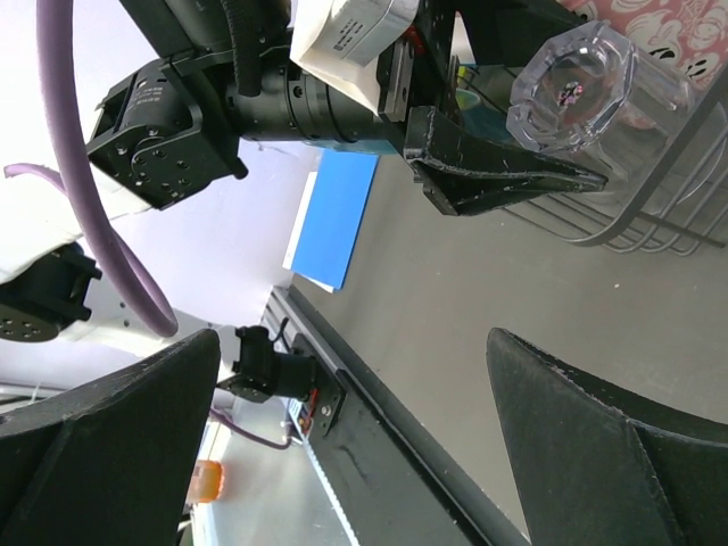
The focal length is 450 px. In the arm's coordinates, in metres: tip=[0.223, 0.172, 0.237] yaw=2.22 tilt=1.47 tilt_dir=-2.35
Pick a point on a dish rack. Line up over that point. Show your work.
Dish rack: pixel (686, 224)
Spot straight below the gripper: (678, 418)
Gap right in the picture ≈ 0.047 m
Gap up in the picture ≈ 0.108 m
Picture right, in the arm's axes = (cos(yaw), sin(yaw)) = (cos(2.22), sin(2.22)) = (-0.605, 0.797)
Picture up, in the arm's axes = (-sin(yaw), cos(yaw)) = (-0.797, -0.605)
Move = gap right × picture right + gap up × picture up = 0.047 × (-0.605, 0.797) + 0.108 × (-0.797, -0.605) = (-0.115, -0.028) m
New position = tip + move = (0.223, 0.172) + (-0.115, -0.028) = (0.108, 0.144) m
Distance to move = √((-0.115)² + (-0.028)²) = 0.118 m
Lined up before moving (within 0.02 m)? 0.118 ≥ 0.02, so no
